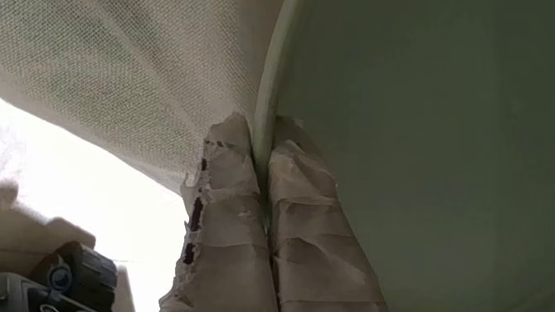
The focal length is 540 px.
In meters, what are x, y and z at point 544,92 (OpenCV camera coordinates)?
(0.089, -0.021, 0.194)

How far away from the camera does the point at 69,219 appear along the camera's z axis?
0.64 metres

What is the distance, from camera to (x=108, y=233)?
2.193 ft

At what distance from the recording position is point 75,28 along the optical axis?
123 millimetres

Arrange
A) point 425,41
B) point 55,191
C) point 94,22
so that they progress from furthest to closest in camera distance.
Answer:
1. point 55,191
2. point 425,41
3. point 94,22

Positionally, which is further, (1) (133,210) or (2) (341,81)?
(1) (133,210)

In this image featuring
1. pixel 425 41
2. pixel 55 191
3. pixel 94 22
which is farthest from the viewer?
pixel 55 191

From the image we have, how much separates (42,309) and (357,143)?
37.5cm

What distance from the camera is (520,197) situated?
0.664 feet

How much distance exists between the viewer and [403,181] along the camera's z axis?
0.592ft

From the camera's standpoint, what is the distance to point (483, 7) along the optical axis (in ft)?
0.55

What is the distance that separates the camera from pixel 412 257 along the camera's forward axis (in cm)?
19.0

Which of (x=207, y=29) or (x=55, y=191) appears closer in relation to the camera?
(x=207, y=29)

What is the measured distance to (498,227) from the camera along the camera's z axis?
7.91 inches

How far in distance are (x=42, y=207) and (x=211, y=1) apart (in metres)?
0.57

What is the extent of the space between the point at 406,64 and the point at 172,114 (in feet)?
0.23

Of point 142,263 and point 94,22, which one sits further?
point 142,263

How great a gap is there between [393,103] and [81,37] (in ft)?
0.30

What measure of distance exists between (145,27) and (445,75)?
0.313 ft

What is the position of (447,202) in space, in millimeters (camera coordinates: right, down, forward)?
(57, 16, 191)

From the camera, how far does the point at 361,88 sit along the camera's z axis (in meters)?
0.16

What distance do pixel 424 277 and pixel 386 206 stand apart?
1.29 inches

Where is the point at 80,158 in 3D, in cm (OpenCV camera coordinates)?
(-23.4, 0.4, 61.8)
